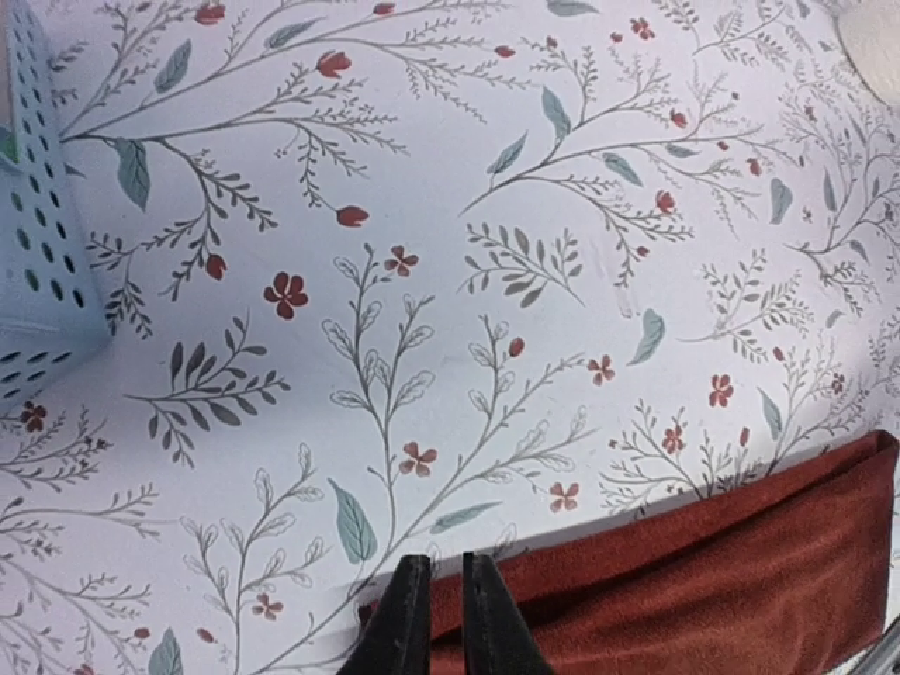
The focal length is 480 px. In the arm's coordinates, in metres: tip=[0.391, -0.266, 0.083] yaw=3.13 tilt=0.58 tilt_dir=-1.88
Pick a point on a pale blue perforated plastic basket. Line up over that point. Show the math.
Pale blue perforated plastic basket: at (42, 252)
Going straight down, the gripper lands at: (407, 492)
Offset right in the picture ≈ -0.128 m
Offset up in the picture ≈ 0.081 m
Picture right, in the arm's axes = (cos(yaw), sin(yaw)) = (cos(3.13), sin(3.13)) = (-1.000, 0.012)
Picture up, in the arm's axes = (-sin(yaw), cos(yaw)) = (-0.012, -1.000)
Move = offset right · picture right + offset up · picture up = -0.128 · (-1.000, 0.012) + 0.081 · (-0.012, -1.000) = (0.127, -0.083) m
New position = tip + move = (0.391, -0.266) + (0.127, -0.083) = (0.518, -0.349) m
Length of the move = √(0.127² + (-0.083)²) = 0.152 m
Lined up before moving (within 0.02 m)? 0.152 ≥ 0.02, so no
